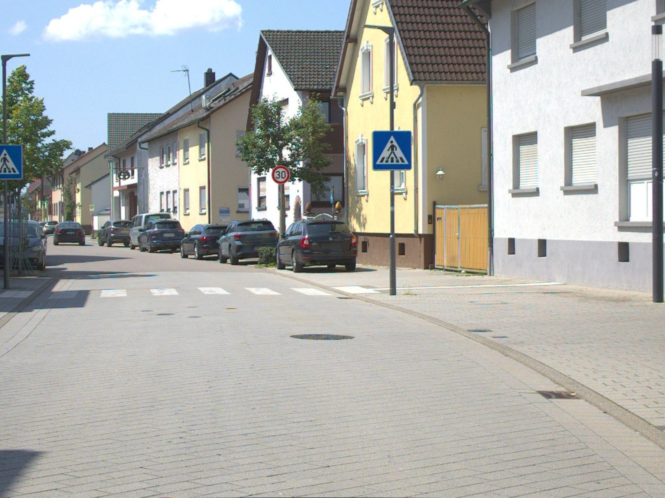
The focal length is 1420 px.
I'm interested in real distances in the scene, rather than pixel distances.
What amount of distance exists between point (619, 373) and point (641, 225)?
13.6 meters

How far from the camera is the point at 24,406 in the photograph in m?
11.4

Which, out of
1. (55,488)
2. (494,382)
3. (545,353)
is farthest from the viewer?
(545,353)

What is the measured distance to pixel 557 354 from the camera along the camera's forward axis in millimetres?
15167

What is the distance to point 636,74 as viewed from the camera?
2663cm

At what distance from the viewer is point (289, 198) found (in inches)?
2243

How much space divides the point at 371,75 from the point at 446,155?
6658mm

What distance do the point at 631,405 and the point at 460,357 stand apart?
154 inches

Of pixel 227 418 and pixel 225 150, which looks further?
pixel 225 150

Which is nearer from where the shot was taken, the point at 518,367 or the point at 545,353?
the point at 518,367

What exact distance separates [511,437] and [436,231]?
29535mm

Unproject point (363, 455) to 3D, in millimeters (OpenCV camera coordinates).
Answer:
(195, 1279, 8880)

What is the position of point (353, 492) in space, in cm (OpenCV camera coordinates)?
(11, 132, 780)

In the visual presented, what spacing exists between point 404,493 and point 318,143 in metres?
39.7

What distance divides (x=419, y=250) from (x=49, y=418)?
3072cm

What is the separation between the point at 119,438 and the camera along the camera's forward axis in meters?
9.60

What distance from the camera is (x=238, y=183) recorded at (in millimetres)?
70573

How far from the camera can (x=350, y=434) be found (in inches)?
385

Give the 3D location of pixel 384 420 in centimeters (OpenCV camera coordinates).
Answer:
(38, 125, 1044)

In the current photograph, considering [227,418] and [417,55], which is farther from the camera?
[417,55]

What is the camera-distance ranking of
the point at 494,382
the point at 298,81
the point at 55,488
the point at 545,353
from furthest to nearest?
the point at 298,81 > the point at 545,353 > the point at 494,382 > the point at 55,488

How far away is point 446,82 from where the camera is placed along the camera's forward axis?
3903 centimetres

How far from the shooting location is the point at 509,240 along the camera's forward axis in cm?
3442
